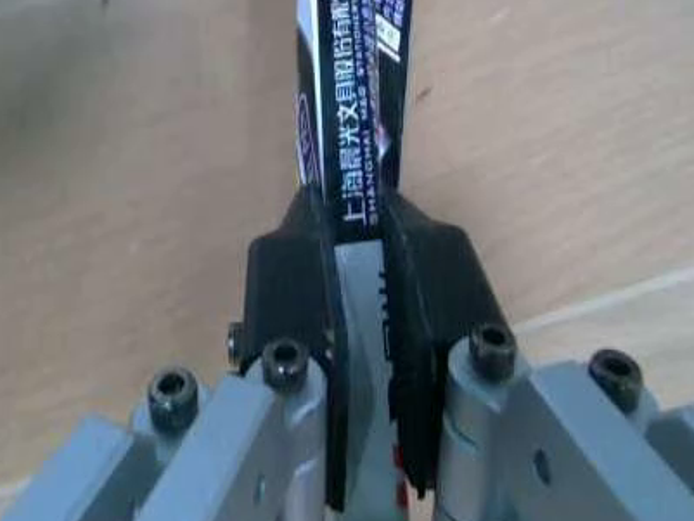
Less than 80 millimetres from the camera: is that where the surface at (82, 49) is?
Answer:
Nope.
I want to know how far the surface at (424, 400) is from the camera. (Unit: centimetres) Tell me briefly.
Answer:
The z-distance from the camera to the surface at (424, 400) is 10.1 centimetres.
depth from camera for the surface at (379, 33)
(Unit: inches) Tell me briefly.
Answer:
Looking through the camera, the surface at (379, 33) is about 5.7 inches away.
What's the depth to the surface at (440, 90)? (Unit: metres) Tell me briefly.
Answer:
The estimated depth of the surface at (440, 90) from the camera is 0.186 metres.
